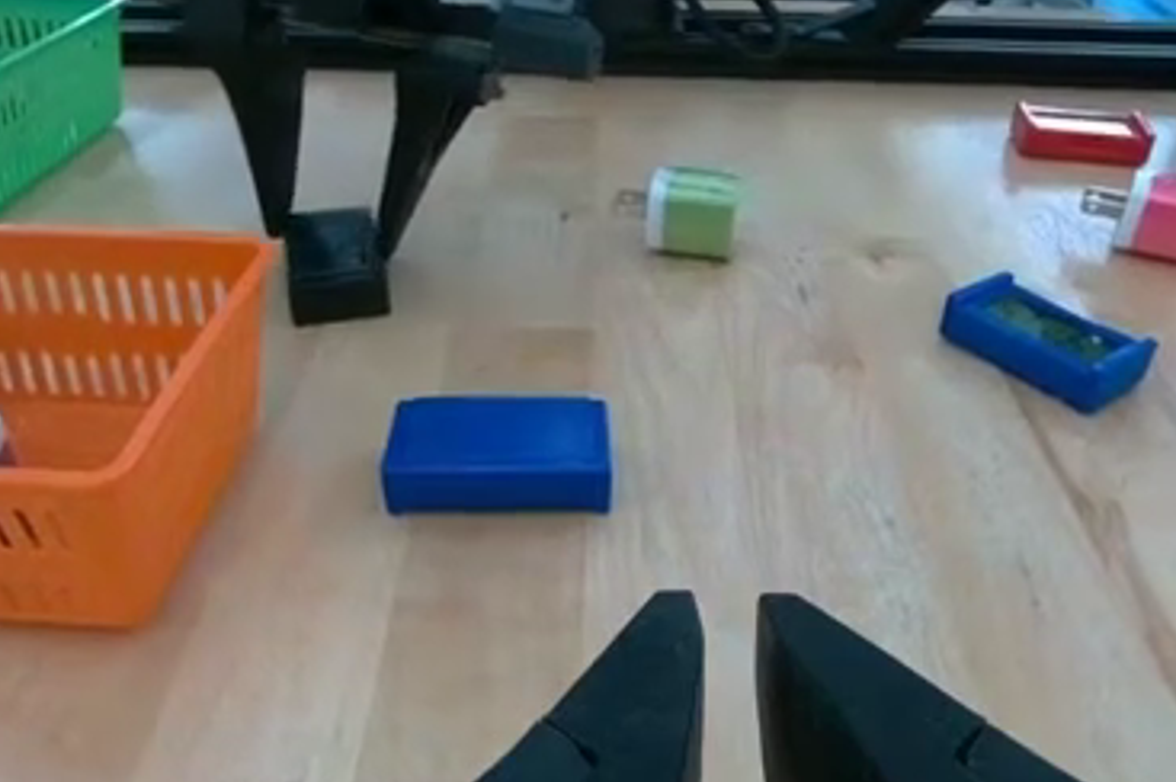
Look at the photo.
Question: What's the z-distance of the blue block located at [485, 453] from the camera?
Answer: Approximately 0.281m.

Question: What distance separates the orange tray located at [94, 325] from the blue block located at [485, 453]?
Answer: Approximately 0.125m.

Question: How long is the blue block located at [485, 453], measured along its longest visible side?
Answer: Approximately 0.060m.

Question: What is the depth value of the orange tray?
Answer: Approximately 0.301m.

